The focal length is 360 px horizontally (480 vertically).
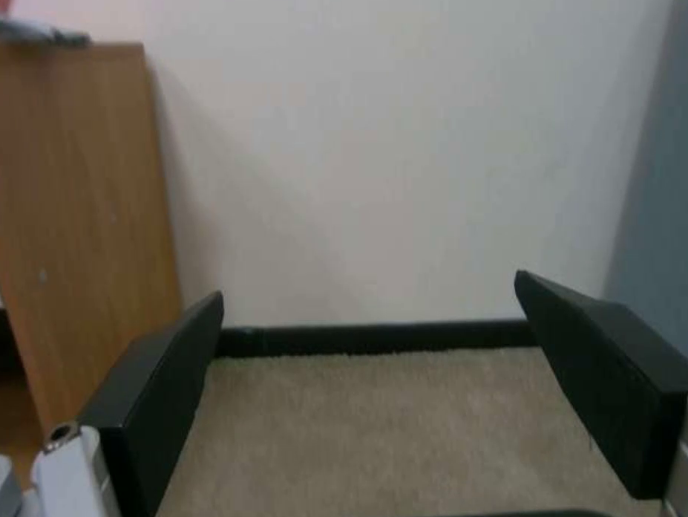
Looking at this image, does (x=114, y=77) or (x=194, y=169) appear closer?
(x=114, y=77)

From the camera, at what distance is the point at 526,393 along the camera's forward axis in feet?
2.24

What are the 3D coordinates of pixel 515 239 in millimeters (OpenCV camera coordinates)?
(314, -26, 660)

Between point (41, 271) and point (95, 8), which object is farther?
point (95, 8)

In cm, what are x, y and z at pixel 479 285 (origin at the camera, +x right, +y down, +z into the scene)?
(25.8, 3.9, 69.0)

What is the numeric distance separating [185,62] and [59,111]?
23.0 centimetres

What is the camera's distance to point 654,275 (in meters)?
0.61

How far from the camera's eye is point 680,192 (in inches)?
22.18

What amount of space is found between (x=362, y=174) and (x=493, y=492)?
1.406 feet

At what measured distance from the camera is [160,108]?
0.58 metres

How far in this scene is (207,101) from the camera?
1.904 feet

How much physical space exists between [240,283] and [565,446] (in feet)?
2.00

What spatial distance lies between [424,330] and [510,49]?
39.8 cm

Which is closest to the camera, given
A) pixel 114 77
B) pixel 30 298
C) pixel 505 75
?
pixel 30 298

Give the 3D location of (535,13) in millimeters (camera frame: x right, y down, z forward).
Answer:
(291, -279, 542)

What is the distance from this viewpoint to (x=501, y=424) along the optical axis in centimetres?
63.2

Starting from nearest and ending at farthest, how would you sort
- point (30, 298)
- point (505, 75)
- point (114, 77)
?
point (30, 298), point (114, 77), point (505, 75)

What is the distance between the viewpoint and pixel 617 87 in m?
0.58

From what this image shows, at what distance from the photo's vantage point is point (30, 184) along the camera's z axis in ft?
1.09

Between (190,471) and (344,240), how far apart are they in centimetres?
38.1

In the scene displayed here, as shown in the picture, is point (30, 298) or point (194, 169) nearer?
point (30, 298)

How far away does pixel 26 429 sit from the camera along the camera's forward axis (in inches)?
20.17

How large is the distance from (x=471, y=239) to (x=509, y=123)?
0.528 feet
